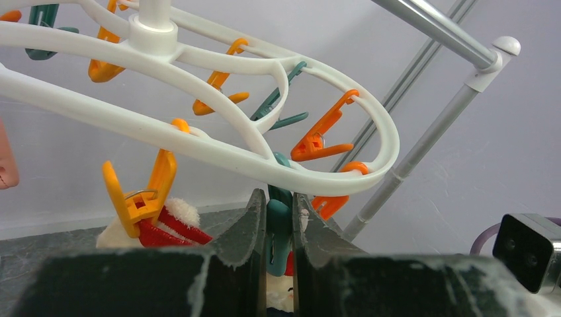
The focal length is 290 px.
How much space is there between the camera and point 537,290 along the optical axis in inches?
7.22

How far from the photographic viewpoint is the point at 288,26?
489mm

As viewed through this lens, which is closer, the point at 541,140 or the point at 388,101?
the point at 541,140

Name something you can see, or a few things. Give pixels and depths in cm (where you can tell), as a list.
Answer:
- white oval plastic ring hanger [219,157]
- dangling teal plastic clip [278,230]: 12.7 cm

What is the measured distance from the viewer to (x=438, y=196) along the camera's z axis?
70.0 centimetres

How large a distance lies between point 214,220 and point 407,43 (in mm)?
620

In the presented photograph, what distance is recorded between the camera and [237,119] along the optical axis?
0.140 m

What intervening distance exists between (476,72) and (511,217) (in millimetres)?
216

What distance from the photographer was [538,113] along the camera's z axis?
1.839 feet

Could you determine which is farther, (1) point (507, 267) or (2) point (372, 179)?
(1) point (507, 267)

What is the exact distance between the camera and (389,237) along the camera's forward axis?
79.6 cm

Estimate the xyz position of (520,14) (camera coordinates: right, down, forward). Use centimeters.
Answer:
(48.5, -29.8, 58.3)

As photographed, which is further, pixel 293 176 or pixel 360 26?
pixel 360 26

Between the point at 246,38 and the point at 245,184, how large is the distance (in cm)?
55.2

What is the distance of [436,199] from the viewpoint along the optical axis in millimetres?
704

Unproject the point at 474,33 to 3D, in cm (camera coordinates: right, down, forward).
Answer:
(43.0, -28.8, 64.4)

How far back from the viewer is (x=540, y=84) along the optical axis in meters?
0.558

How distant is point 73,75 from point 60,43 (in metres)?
0.295
